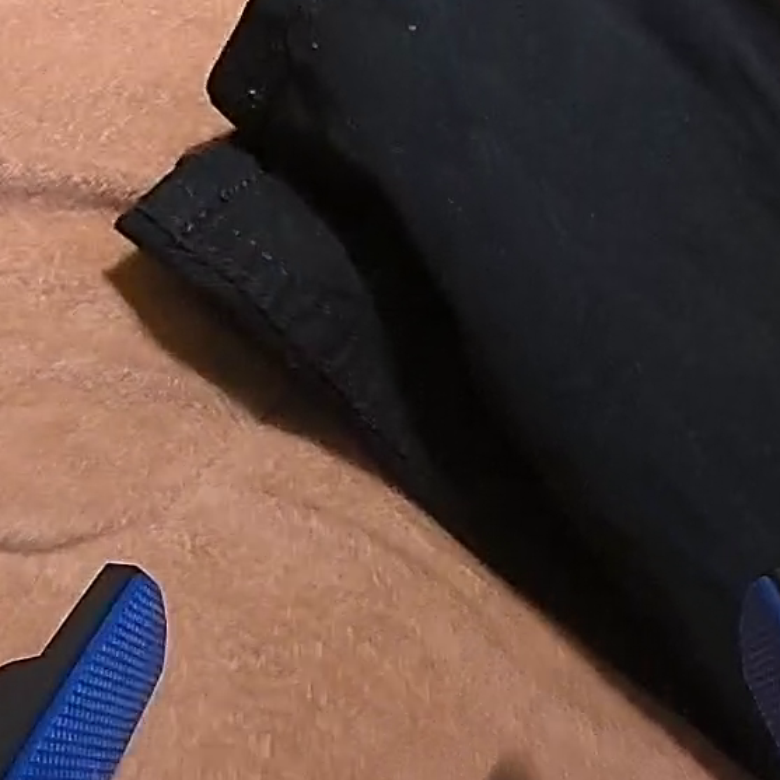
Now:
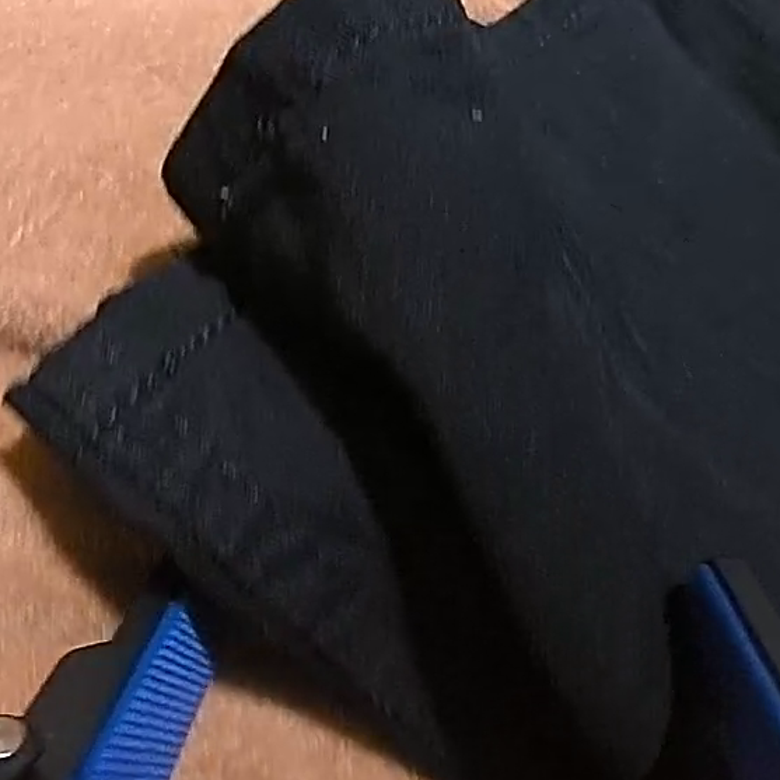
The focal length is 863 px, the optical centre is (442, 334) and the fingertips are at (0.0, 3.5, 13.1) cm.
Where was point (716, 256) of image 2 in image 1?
[609, 141]
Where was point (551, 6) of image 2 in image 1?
out of view
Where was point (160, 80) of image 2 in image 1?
[194, 28]
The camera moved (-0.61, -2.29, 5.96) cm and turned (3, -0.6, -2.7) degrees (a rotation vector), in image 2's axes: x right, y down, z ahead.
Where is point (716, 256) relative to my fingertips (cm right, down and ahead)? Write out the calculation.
In image 1: (609, 141)
Lens distortion: small
With the camera's turn undone = (609, 141) rotated by (-3, 0.6, 2.7) degrees = (624, 196)
Parallax in x = 624 - 716 = -92 px
Pixels from centre = 624 - 442 = 182 px
Depth = (focal length · move right - pixels from centre · move ahead) / parallax = (863 · (-0.61) - 182 · 5.96) / (-92) = (-526.43 - 1084.72) / (-92) = -1611.15 / (-92) = 17.5 cm
Right of the camera ≈ 5.8 cm
Down from the camera ≈ -1.6 cm
Offset = (right, down, depth) - fingertips = (5.8, -1.6, 17.5) - (0.0, 3.5, 13.1) = (5.8, -5.1, 4.4) cm
Would the fingertips close on that exact spot? no
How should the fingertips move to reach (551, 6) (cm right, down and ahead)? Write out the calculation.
In image 1: out of view, so can't triangulate
Estimated depth ≈ 19.1 cm
Right of the camera ≈ 2.5 cm
Down from the camera ≈ -7.7 cm
Offset = (right, down, depth) - fingertips = (2.5, -7.7, 19.1) - (0.0, 3.5, 13.1) = (2.5, -11.2, 6.0) cm
Would the fingertips close on that exact spot? no
